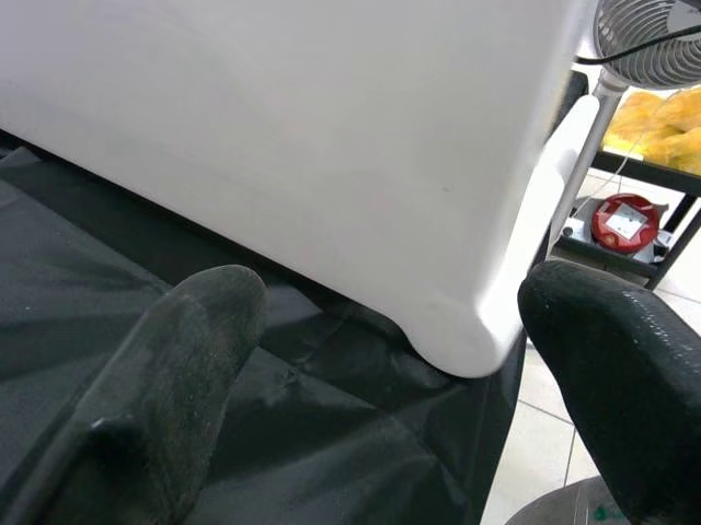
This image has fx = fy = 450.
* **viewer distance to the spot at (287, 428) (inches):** 8.6
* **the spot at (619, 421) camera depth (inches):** 2.8
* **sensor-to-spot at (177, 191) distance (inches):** 10.1
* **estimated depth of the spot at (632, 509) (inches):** 2.6
